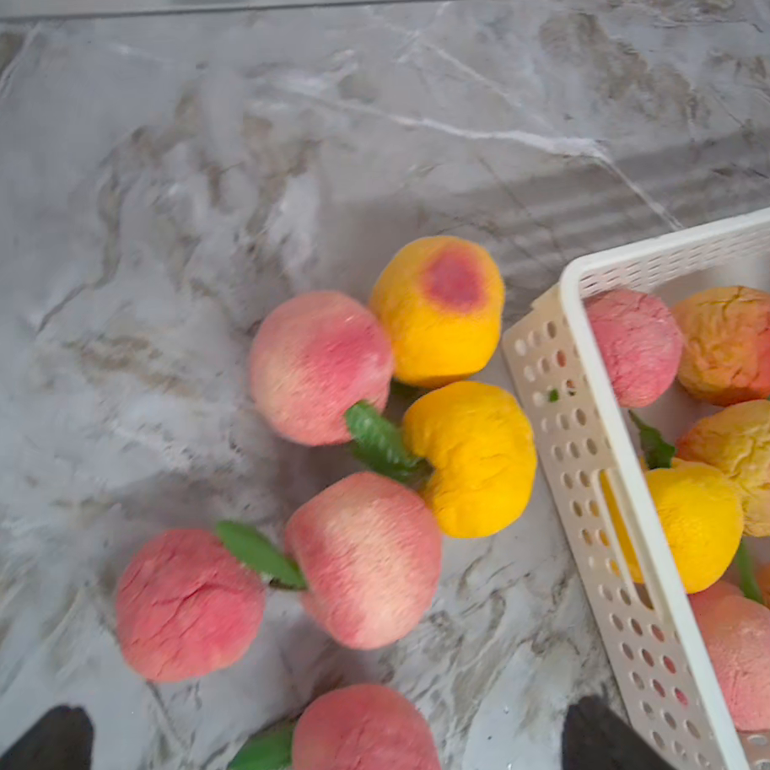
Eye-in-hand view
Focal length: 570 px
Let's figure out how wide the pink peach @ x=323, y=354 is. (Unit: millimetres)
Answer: 66 mm
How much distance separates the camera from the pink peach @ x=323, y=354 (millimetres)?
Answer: 246 mm
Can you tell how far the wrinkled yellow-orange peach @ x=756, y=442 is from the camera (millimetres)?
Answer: 299 mm
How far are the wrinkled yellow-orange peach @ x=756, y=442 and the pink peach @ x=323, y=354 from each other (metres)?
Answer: 0.237 m
